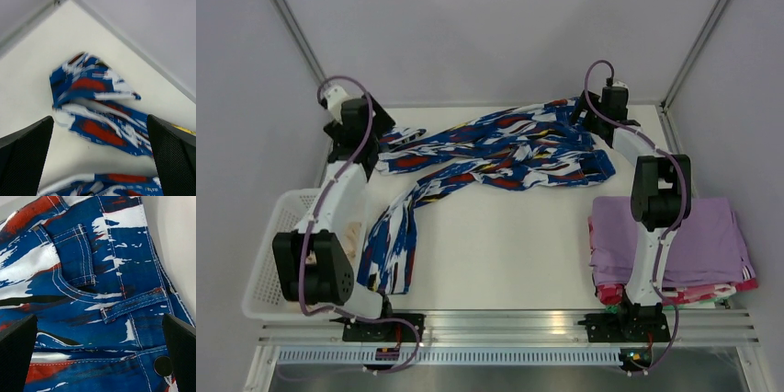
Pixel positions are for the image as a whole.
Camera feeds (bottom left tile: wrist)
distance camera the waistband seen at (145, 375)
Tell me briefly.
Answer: It's about 18.7 centimetres away.
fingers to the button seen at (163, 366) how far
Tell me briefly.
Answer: 7.8 centimetres from the fingertips.
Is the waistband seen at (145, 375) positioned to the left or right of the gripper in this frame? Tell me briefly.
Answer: Going by the photo, right.
